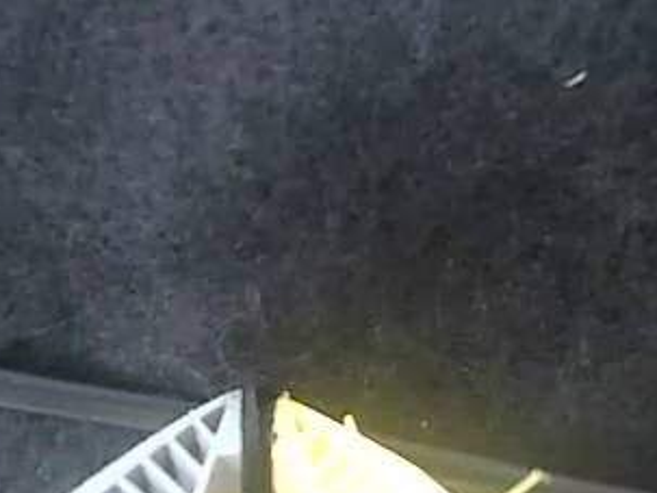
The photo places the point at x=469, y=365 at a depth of 11 centimeters.
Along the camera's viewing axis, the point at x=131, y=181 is 10 centimeters out.
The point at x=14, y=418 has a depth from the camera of 11 centimeters.
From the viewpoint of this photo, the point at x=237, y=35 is 10 centimeters away.
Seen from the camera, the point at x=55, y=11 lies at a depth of 10 centimeters.
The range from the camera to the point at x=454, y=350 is 11 centimeters.
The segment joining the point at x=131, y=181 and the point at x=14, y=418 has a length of 3 centimeters.
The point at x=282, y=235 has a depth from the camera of 10 centimeters.
